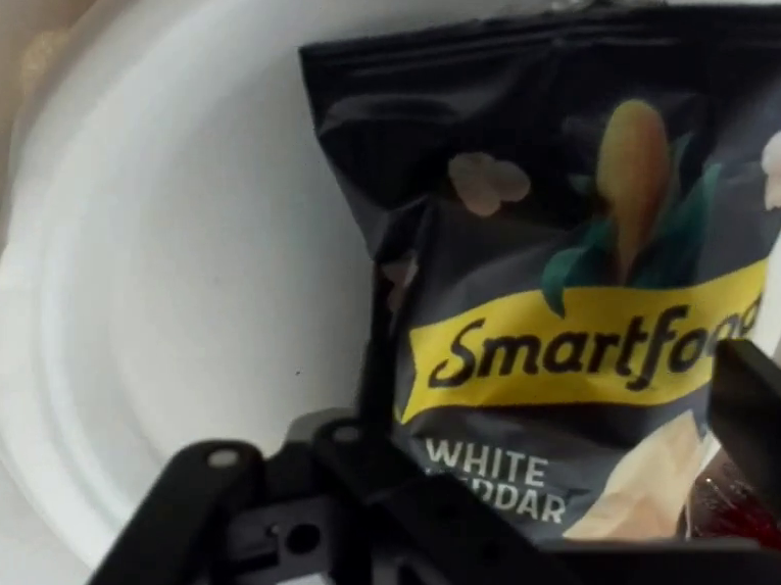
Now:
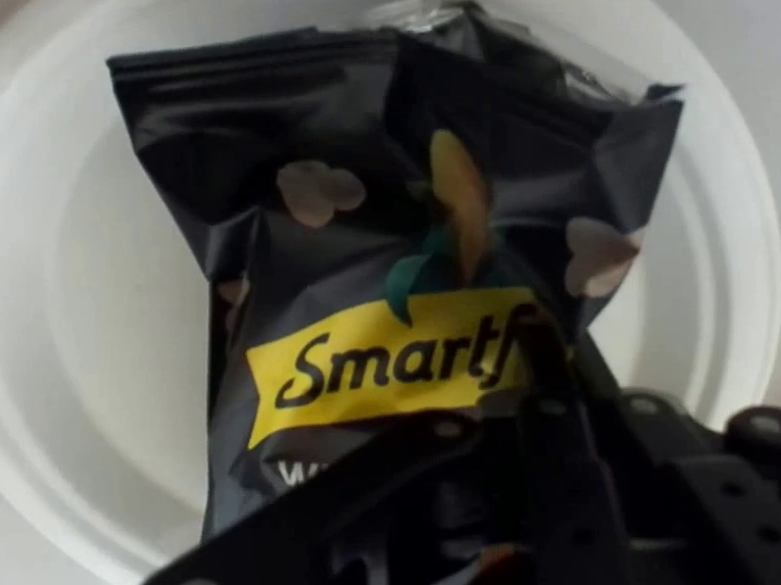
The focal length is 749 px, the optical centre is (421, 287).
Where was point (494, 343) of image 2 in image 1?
moved
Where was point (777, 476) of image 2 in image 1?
on the gripper
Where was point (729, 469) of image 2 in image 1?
on the gripper
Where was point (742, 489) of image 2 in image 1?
on the gripper
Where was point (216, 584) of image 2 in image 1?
on the gripper
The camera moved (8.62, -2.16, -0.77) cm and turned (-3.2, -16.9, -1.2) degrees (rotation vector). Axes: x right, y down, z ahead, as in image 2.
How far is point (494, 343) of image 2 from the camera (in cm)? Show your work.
Match in image 1: it moved, so can't triangulate
Depth ≈ 14.2 cm
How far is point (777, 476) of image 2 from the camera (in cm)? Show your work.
Match in image 1: it moves with the camera, so can't triangulate
Depth ≈ 11.4 cm
